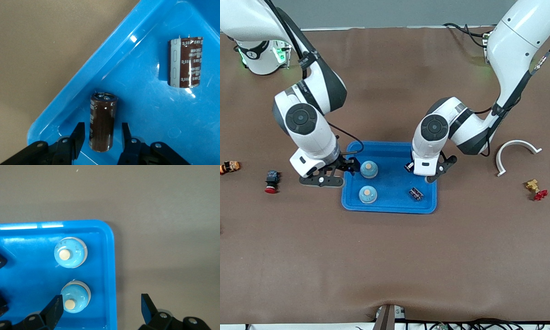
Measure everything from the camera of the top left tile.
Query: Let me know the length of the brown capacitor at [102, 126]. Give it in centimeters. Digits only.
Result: 6.5
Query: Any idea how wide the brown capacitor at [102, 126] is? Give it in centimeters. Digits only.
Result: 2.6
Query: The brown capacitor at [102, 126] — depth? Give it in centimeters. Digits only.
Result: 13.7
